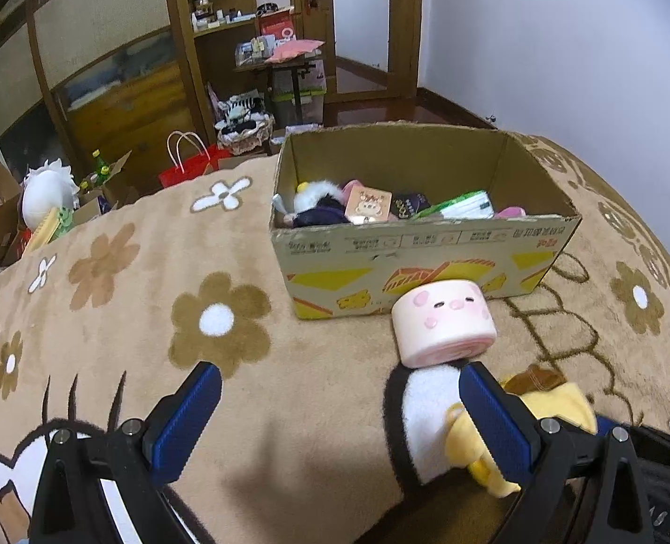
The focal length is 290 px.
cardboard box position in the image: 419,252
